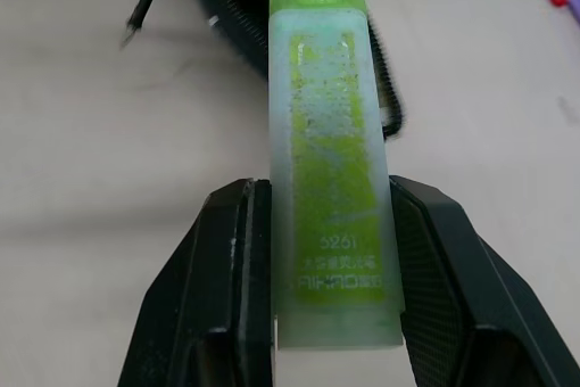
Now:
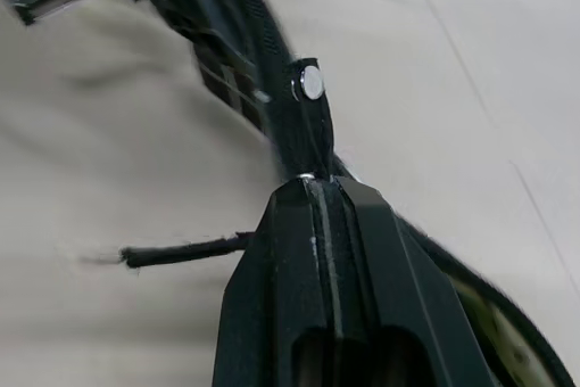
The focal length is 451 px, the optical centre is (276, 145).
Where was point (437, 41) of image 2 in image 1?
out of view
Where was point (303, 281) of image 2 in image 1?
on the gripper
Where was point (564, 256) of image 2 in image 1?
[416, 37]
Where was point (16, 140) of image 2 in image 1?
out of view
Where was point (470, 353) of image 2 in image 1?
on the gripper
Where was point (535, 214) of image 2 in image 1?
[395, 5]
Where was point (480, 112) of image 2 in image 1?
out of view
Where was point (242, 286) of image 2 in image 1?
on the gripper
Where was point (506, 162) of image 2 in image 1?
out of view
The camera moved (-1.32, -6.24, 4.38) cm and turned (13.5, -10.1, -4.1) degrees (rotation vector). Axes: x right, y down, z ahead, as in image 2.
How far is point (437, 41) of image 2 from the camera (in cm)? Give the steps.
Match in image 1: out of view, so can't triangulate
Depth by eye ≈ 35.2 cm
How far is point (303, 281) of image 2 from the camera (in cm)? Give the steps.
Match in image 1: it moves with the camera, so can't triangulate
Depth by eye ≈ 6.3 cm
